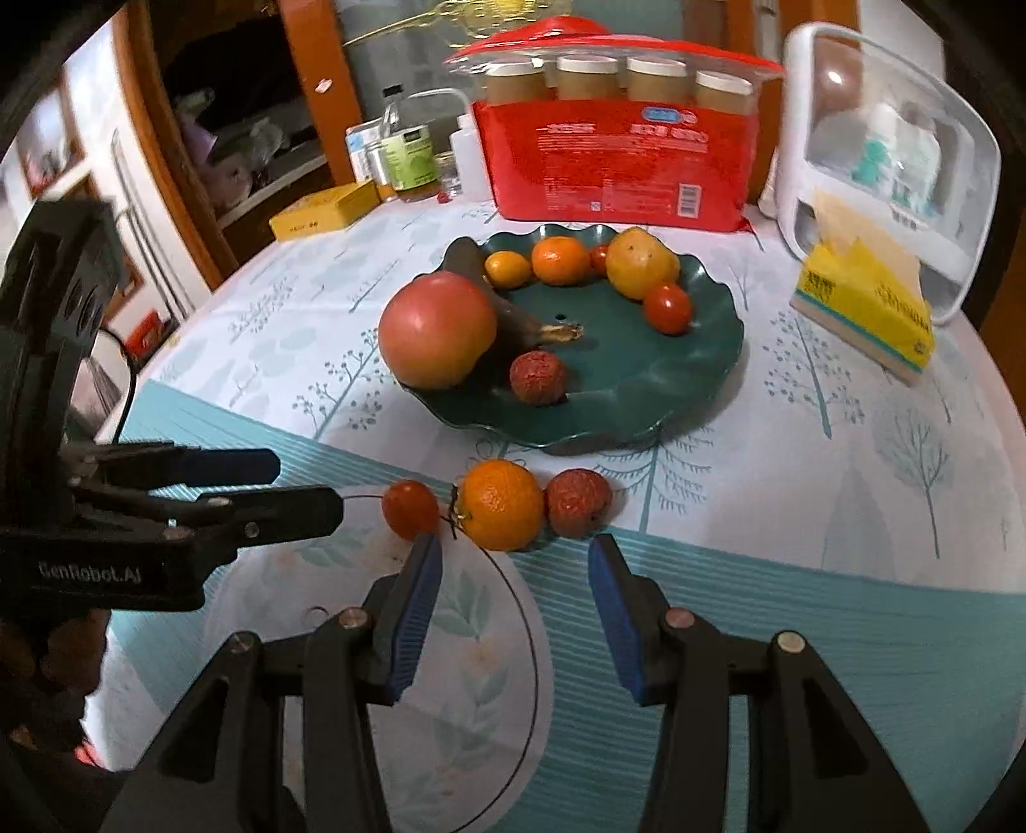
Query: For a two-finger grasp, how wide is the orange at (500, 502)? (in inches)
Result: 1.4 in
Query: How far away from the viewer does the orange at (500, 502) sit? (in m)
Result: 0.157 m
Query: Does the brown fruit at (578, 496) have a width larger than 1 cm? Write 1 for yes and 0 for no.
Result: 1
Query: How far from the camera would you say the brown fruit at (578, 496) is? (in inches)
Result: 6.4 in
